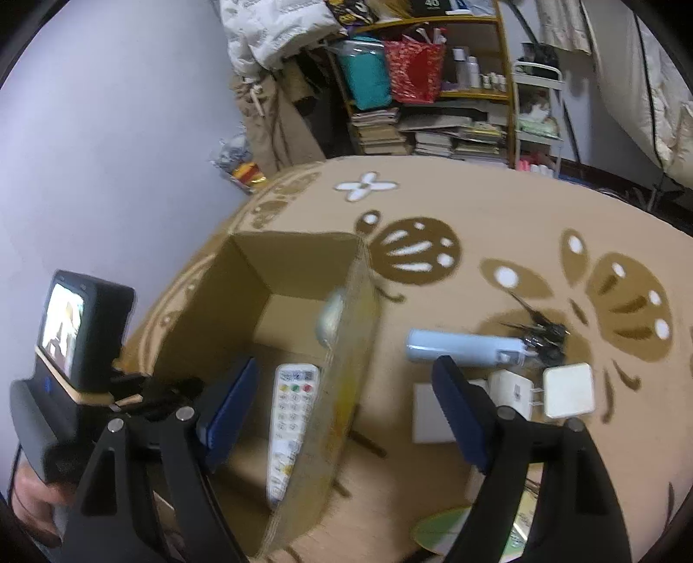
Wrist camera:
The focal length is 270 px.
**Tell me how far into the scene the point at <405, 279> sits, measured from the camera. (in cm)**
30.4 cm.

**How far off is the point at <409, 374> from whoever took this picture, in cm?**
24.0 cm.

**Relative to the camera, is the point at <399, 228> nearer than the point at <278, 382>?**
No.

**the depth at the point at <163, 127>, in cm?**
84.2 cm.

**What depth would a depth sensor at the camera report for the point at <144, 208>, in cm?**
91.0 cm.

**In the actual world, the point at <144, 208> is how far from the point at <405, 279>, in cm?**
119.4 cm.

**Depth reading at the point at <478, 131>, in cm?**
84.8 cm.

